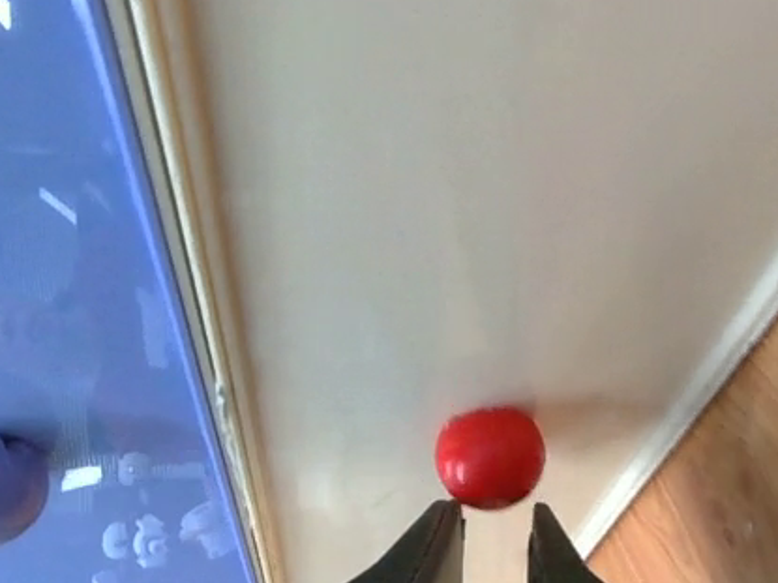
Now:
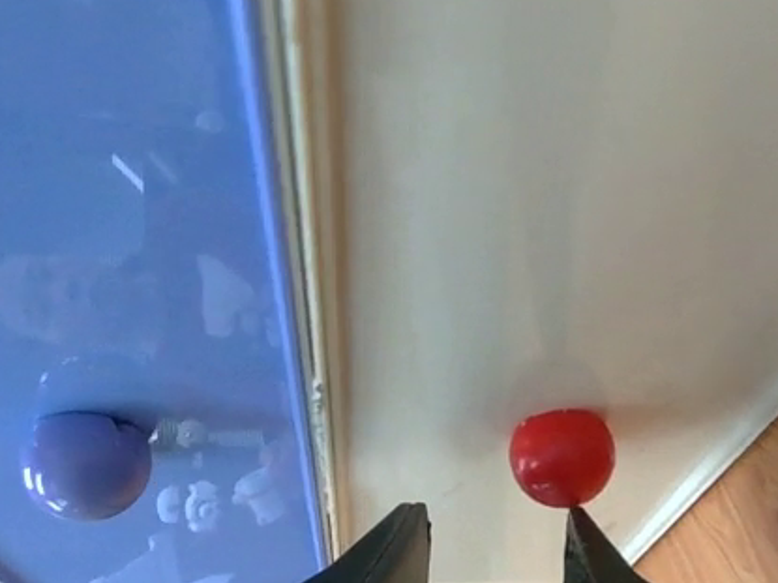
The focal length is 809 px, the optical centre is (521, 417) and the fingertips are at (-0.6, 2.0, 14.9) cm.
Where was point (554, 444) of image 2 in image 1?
[480, 445]
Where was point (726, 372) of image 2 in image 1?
[654, 358]
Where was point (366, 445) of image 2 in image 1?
[285, 455]
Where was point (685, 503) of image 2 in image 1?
[625, 497]
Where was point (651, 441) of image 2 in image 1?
[584, 435]
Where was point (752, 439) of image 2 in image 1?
[685, 427]
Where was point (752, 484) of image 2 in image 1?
[687, 474]
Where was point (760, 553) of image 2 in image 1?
[698, 545]
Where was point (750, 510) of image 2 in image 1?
[687, 502]
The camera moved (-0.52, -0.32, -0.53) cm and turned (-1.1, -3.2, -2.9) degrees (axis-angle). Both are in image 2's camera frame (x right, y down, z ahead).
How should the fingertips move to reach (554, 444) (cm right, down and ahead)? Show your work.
Same point in image 1: (480, 445)
Lens distortion: small
Without the rotation = (480, 445) rotated by (1.1, 3.2, 2.9) degrees = (524, 428)
Shift in x = 524 - 554 = -30 px
Pixels from centre = 524 - 521 = 3 px
Depth = (focal length × move right - pixels from centre × move ahead) / shift = (809 × (-0.52) - 3 × (-0.53)) / (-30) = (-420.68 - (-1.59)) / (-30) = -419.09 / (-30) = 14.0 cm
Right of the camera = (x - centre x) × depth / focal length = (554 - 521) × 14.0 / 809 = 0.6 cm
Down from the camera = (y - centre y) × depth / focal length = (444 - 417) × 14.0 / 809 = 0.5 cm
From the fingertips = (right, down, depth) - fingertips = (0.6, 0.5, 14.0) - (-0.6, 2.0, 14.9) = (1.2, -1.5, -0.9) cm
Between the fingers? maybe
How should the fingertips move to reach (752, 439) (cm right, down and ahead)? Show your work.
Same point in image 1: (685, 427)
Lens distortion: small
Without the rotation = (685, 427) rotated by (1.1, 3.2, 2.9) degrees = (732, 421)
Shift in x = 732 - 752 = -20 px
Pixels from centre = 732 - 521 = 211 px
Depth = (focal length × move right - pixels from centre × move ahead) / shift = (809 × (-0.52) - 211 × (-0.53)) / (-20) = (-420.68 - (-111.83)) / (-20) = -308.85 / (-20) = 15.4 cm
Right of the camera = (x - centre x) × depth / focal length = (752 - 521) × 15.4 / 809 = 4.4 cm
Down from the camera = (y - centre y) × depth / focal length = (439 - 417) × 15.4 / 809 = 0.4 cm
From the fingertips = (right, down, depth) - fingertips = (4.4, 0.4, 15.4) - (-0.6, 2.0, 14.9) = (5.0, -1.6, 0.5) cm
Between the fingers? no
